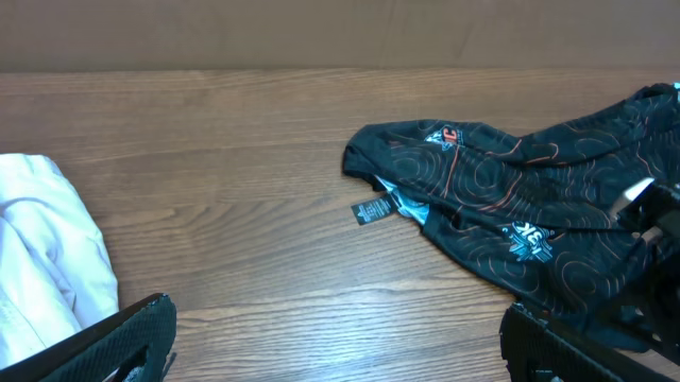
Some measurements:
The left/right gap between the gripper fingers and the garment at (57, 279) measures 254 mm left.
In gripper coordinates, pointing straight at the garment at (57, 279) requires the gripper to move down.
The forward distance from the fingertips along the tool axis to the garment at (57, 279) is 169 mm.
